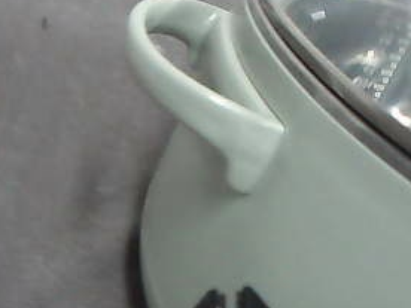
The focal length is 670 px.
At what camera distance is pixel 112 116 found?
390 millimetres

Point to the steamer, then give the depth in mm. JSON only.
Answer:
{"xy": [399, 296], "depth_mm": 163}

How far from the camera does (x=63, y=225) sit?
0.307 meters

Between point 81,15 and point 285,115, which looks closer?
point 285,115

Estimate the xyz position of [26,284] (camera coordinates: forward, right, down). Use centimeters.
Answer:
(27.3, -7.1, 5.2)

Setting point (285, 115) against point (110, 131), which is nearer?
point (285, 115)

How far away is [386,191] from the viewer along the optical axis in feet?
0.527

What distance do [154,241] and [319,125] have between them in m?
0.100

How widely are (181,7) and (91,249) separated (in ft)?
0.404

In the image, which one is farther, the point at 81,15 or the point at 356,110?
the point at 81,15

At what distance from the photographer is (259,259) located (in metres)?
0.193

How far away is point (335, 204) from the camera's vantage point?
0.171 metres

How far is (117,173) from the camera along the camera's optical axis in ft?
1.148

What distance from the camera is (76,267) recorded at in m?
0.289

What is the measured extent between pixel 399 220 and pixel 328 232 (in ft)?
0.068

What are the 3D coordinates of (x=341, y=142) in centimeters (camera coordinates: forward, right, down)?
(16.8, 3.4, -0.3)

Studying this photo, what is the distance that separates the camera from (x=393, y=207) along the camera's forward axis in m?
0.160

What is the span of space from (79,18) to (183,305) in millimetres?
303
